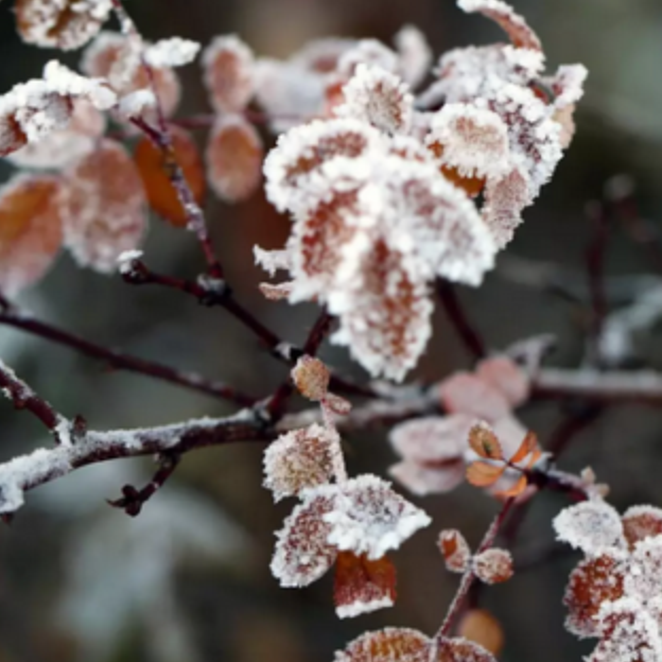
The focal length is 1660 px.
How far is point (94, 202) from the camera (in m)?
0.254
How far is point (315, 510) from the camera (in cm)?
20.3
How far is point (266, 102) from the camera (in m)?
0.260
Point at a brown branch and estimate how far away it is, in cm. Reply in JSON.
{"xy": [98, 351], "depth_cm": 24.3}
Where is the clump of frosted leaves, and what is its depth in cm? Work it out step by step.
Pixel: (416, 183)
Endpoints: (319, 298), (535, 39)
Apparent size = sqrt((535 - 319)^2 + (298 - 39)^2) = 337 px
Real size: about 3.9 cm
Depth = focal length * real size / apparent size = 1660 * 3.9 / 337 = 19.2 cm
